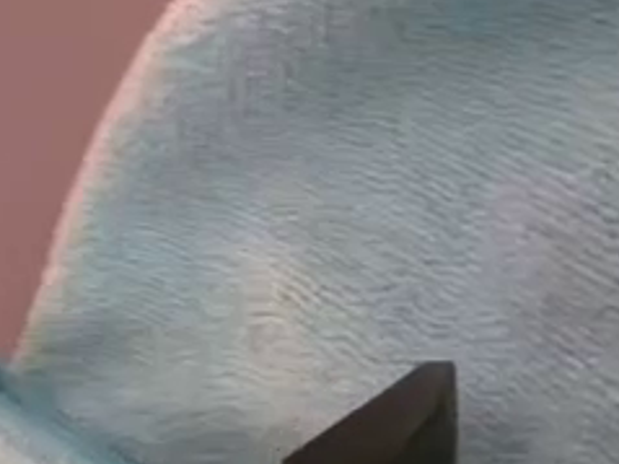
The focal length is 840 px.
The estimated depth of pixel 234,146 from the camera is 15.1 cm.
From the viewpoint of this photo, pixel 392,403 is 8.9 cm away.
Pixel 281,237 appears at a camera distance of 14.9 cm.
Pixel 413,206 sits 13.4 cm from the camera.
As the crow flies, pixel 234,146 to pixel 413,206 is 3.5 cm.
